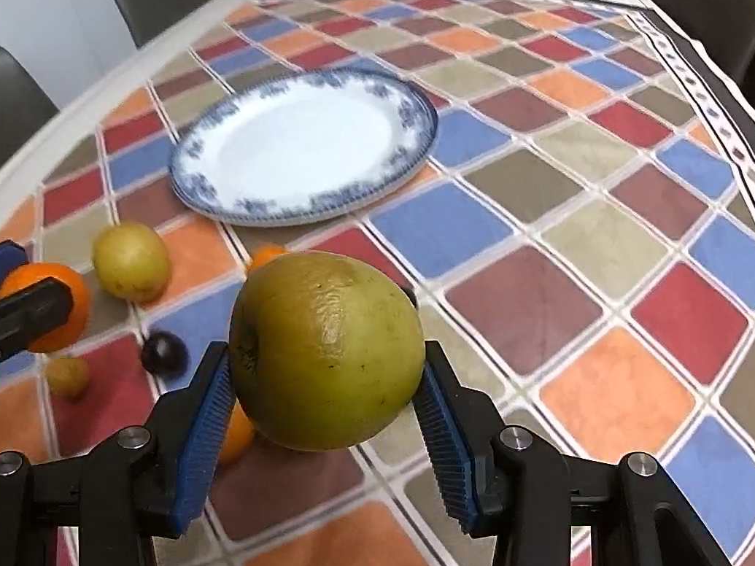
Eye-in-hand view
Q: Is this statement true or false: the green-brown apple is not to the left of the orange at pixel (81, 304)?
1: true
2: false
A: 1
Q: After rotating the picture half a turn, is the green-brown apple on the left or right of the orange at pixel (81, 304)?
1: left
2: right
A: 1
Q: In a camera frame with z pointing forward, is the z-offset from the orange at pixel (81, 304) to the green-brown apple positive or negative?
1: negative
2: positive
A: 1
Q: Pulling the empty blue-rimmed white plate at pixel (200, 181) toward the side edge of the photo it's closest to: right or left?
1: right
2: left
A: 2
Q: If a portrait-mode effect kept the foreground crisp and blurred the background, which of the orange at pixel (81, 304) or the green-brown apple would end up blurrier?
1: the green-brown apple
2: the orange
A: 2
